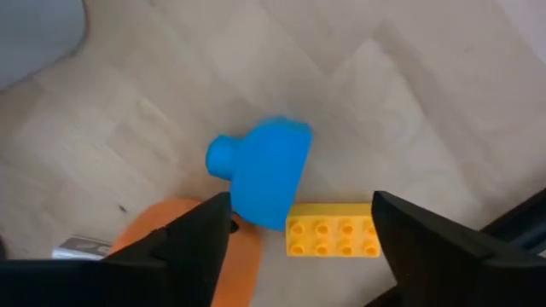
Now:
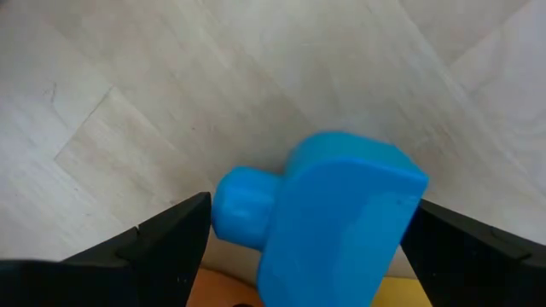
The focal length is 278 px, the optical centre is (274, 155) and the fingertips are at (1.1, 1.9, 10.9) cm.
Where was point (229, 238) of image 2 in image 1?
[214, 174]
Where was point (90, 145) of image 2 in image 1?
[129, 131]
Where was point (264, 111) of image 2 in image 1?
[232, 105]
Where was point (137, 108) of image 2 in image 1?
[158, 108]
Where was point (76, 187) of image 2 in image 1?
[119, 159]
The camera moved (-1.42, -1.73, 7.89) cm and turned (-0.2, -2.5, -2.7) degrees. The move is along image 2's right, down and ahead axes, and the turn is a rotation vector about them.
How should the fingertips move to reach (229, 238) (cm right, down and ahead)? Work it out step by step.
Match in image 1: (214, 174)
Lens distortion: small
Without the rotation = (214, 174) rotated by (0.2, 2.5, 2.7) degrees = (226, 170)
Disparity in y = 170 - 238 = -68 px
Pixels from centre = 170 - 155 = 15 px
Depth = (focal length * move down - pixels from centre * move ahead) / disparity = (278 * (-1.73) - 15 * 7.89) / (-68) = (-480.94 - 118.35) / (-68) = -599.29 / (-68) = 8.8 cm
Right of the camera = (x - centre x) * depth / focal length = (229 - 274) * 8.8 / 278 = -1.4 cm
Down from the camera = (y - centre y) * depth / focal length = (238 - 155) * 8.8 / 278 = 2.6 cm
Offset = (right, down, depth) - fingertips = (-1.4, 2.6, 8.8) - (1.1, 1.9, 10.9) = (-2.5, 0.7, -2.1) cm
Between the fingers? maybe
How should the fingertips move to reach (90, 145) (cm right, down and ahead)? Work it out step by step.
Match in image 1: (129, 131)
Lens distortion: small
Without the rotation = (129, 131) rotated by (0.2, 2.5, 2.7) degrees = (145, 124)
Disparity in x = 145 - 90 = 55 px
Pixels from centre = 145 - 274 = -129 px
Depth = (focal length * move right - pixels from centre * move ahead) / disparity = (278 * (-1.42) - (-129) * 7.89) / 55 = (-394.76 - (-1017.81)) / 55 = 623.05 / 55 = 11.3 cm
Right of the camera ~ -7.6 cm
Down from the camera ~ -0.4 cm
Offset = (right, down, depth) - fingertips = (-7.6, -0.4, 11.3) - (1.1, 1.9, 10.9) = (-8.7, -2.3, 0.4) cm
Between the fingers? no
